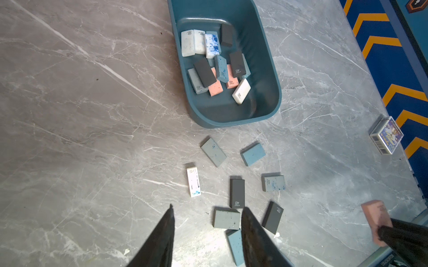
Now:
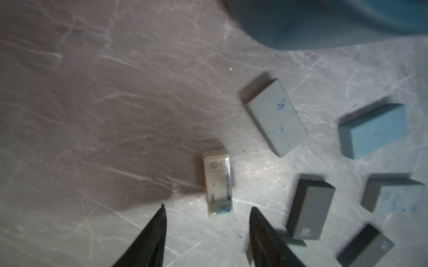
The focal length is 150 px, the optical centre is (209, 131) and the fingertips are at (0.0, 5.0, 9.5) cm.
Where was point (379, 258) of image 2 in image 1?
[279, 219]
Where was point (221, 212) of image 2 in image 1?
[196, 194]
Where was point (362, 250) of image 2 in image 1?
[269, 214]
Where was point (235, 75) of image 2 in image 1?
[196, 137]
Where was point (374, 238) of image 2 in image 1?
[272, 206]
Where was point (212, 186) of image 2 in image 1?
[191, 181]
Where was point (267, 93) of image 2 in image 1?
[207, 142]
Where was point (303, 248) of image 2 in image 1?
[238, 213]
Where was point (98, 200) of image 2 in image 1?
[139, 196]
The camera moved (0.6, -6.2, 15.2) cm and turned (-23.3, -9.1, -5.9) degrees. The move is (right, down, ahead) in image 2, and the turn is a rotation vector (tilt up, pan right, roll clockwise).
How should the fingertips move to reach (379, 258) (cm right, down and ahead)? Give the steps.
Same point in image 1: (279, 219)
Lens distortion: small
Without the rotation = (279, 219) rotated by (23.3, 9.1, 5.9) degrees = (291, 160)
Shift in y = 160 − 258 = -98 px
Pixels from centre = 160 − 131 = 29 px
Depth = (focal length × move down − pixels from centre × move ahead) ÷ shift = (150 × (-6.2) − 29 × 15.2) ÷ (-98) = (-930 − 440.8) ÷ (-98) = -1370.8 ÷ (-98) = 14.0 cm
Right of the camera ≈ 15.9 cm
Down from the camera ≈ 11.2 cm
From the fingertips = (right, down, depth) − fingertips = (15.9, 11.2, 14.0) − (0.0, 5.0, 9.5) = (15.9, 6.2, 4.5) cm
Between the fingers? no
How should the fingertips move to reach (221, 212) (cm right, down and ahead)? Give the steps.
Same point in image 1: (196, 194)
Lens distortion: small
Without the rotation = (196, 194) rotated by (23.3, 9.1, 5.9) degrees = (217, 129)
Shift in y = 129 − 212 = -83 px
Pixels from centre = 129 − 131 = -2 px
Depth = (focal length × move down − pixels from centre × move ahead) ÷ shift = (150 × (-6.2) − (-2) × 15.2) ÷ (-83) = (-930 − (-30.4)) ÷ (-83) = -899.6 ÷ (-83) = 10.8 cm
Right of the camera ≈ 0.9 cm
Down from the camera ≈ 5.5 cm
From the fingertips = (right, down, depth) − fingertips = (0.9, 5.5, 10.8) − (0.0, 5.0, 9.5) = (0.9, 0.5, 1.3) cm
Between the fingers? maybe
